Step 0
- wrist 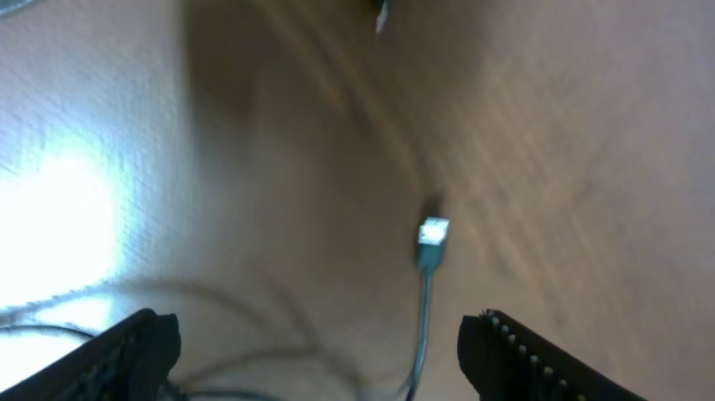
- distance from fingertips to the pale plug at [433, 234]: 141 mm.
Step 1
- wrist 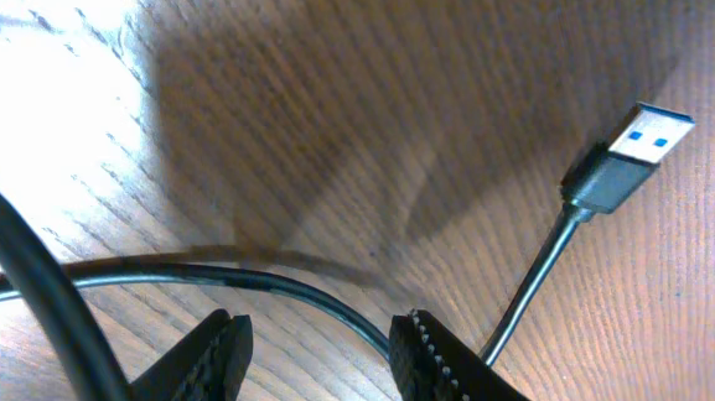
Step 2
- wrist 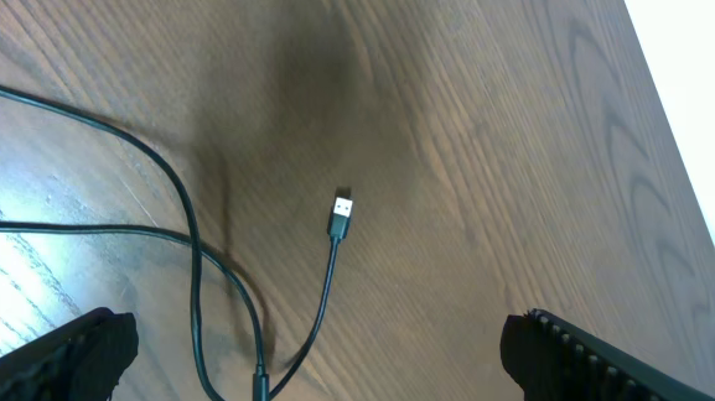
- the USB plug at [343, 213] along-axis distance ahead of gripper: 190 mm.
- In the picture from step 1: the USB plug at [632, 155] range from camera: 107 mm.
